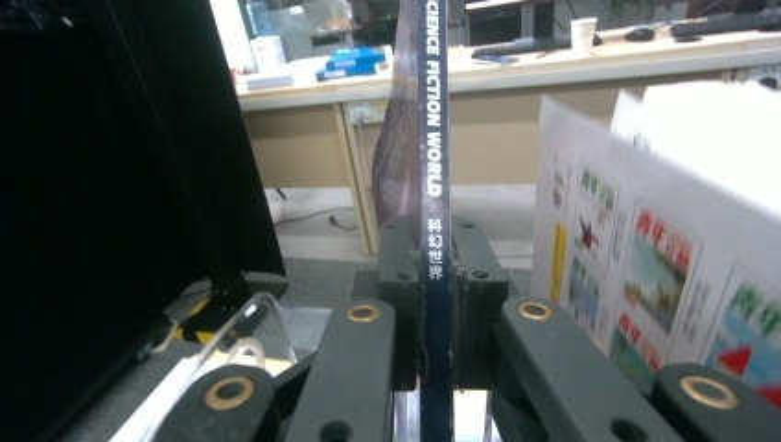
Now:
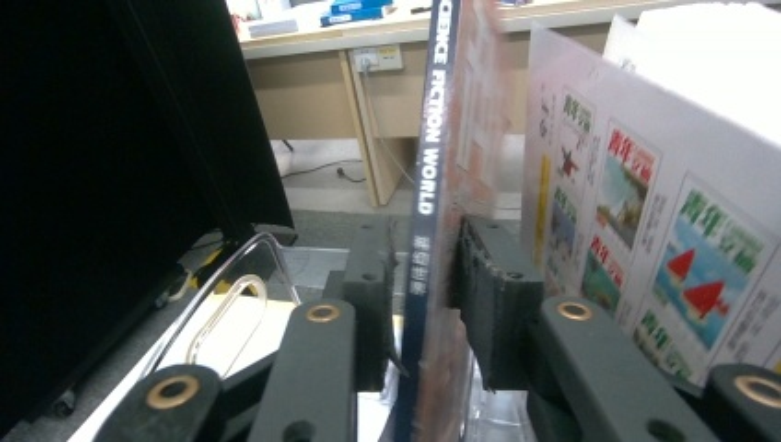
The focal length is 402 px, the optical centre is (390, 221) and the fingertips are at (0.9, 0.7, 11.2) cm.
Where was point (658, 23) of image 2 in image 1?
[668, 100]
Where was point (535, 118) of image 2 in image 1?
[547, 186]
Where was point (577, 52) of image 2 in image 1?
[591, 128]
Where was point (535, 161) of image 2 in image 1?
[547, 228]
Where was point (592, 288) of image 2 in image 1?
[621, 364]
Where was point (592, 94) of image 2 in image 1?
[613, 170]
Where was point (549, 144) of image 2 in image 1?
[565, 214]
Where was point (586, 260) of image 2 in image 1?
[613, 336]
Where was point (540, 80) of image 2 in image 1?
[552, 150]
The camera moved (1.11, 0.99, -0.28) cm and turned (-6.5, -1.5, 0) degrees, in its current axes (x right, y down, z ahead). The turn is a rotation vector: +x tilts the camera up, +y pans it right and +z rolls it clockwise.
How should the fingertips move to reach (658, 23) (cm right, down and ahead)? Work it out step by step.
In image 1: (668, 100)
Lens distortion: small
Without the rotation = (668, 100) rotated by (6.5, 1.5, 0) degrees = (696, 45)
Disparity in x = 696 - 658 = 38 px
Pixels from centre = 696 - 390 = 306 px
Depth = (focal length * move right - pixels from centre * move ahead) / disparity = (402 * 1.11 - 306 * (-0.28)) / 38 = (446.22 - (-85.68)) / 38 = 531.9 / 38 = 14.0 cm
Right of the camera: about 9.5 cm
Down from the camera: about -7.0 cm
From the fingertips = (right, down, depth) - fingertips = (9.5, -7.0, 14.0) - (0.9, 0.7, 11.2) = (8.6, -7.7, 2.8) cm
If I closed now, would that point be between the fingertips? no
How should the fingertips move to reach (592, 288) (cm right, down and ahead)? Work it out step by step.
In image 1: (621, 364)
Lens distortion: small
Without the rotation = (621, 364) rotated by (6.5, 1.5, 0) degrees = (627, 316)
Disparity in x = 627 - 592 = 35 px
Pixels from centre = 627 - 390 = 237 px
Depth = (focal length * move right - pixels from centre * move ahead) / disparity = (402 * 1.11 - 237 * (-0.28)) / 35 = (446.22 - (-66.36)) / 35 = 512.58 / 35 = 14.6 cm
Right of the camera = (x - centre x) * depth / focal length = (592 - 390) * 14.6 / 402 = 7.3 cm
Down from the camera = (y - centre y) * depth / focal length = (288 - 221) * 14.6 / 402 = 2.4 cm
From the fingertips = (right, down, depth) - fingertips = (7.3, 2.4, 14.6) - (0.9, 0.7, 11.2) = (6.4, 1.7, 3.4) cm
If I closed now, would that point be between the fingertips? no
